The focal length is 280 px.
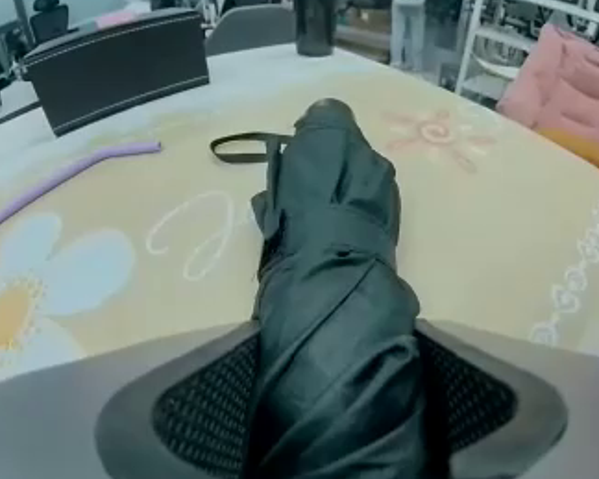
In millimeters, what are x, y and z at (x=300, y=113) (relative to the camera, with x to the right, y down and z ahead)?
(-1, -124, 260)

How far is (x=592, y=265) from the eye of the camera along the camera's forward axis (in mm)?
125

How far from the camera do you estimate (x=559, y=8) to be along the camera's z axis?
1.022m

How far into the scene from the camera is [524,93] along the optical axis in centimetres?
78.1

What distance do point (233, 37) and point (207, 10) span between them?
355.8 centimetres

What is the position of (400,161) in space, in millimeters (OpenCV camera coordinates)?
(78, -59, 202)

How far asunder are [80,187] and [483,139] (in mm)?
359

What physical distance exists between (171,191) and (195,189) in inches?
0.71

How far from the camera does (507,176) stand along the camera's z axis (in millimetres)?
185

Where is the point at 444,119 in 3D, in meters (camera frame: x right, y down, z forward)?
(0.150, -0.122, 0.247)

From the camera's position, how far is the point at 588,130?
0.779 meters

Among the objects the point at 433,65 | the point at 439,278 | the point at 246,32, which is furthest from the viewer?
the point at 433,65

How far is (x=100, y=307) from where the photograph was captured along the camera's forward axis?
13.6 centimetres

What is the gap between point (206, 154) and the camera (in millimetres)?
219

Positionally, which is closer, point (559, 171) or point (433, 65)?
point (559, 171)

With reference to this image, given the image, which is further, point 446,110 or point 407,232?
point 446,110

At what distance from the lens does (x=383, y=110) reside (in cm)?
26.3

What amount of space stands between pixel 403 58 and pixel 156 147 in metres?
3.365

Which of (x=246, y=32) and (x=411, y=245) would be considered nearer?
(x=411, y=245)

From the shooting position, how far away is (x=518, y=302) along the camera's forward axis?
122 millimetres

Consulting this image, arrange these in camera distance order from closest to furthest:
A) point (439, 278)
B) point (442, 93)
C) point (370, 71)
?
point (439, 278) < point (442, 93) < point (370, 71)

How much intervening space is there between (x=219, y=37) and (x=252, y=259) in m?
1.127

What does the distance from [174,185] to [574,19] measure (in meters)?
3.169
